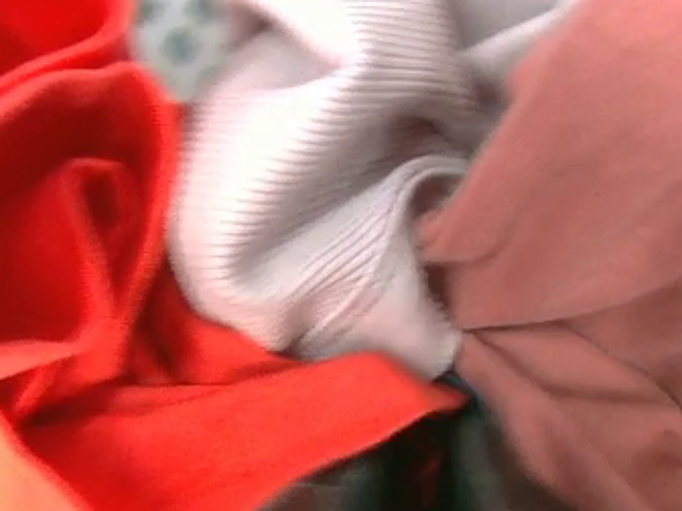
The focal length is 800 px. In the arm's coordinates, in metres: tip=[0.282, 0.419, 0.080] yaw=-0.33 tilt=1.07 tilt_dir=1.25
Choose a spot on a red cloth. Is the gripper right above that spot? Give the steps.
Red cloth: pixel (11, 392)
Where the gripper would land: (422, 424)
Offset right in the image ~ -0.051 m
Offset up in the image ~ 0.001 m
Image right, in the arm's axes = (cos(yaw), sin(yaw)) = (cos(-0.33), sin(-0.33)) = (0.946, -0.324)
Image up, in the arm's axes = (-sin(yaw), cos(yaw)) = (0.324, 0.946)
Move = offset right * image right + offset up * image up = -0.051 * (0.946, -0.324) + 0.001 * (0.324, 0.946) = (-0.048, 0.017) m
Goal = tip + move = (0.282, 0.419) + (-0.048, 0.017) = (0.234, 0.436) m
Distance to move = sqrt((-0.048)**2 + 0.017**2) = 0.051 m
Lined up (within 0.02 m)? 0.051 >= 0.02, so no
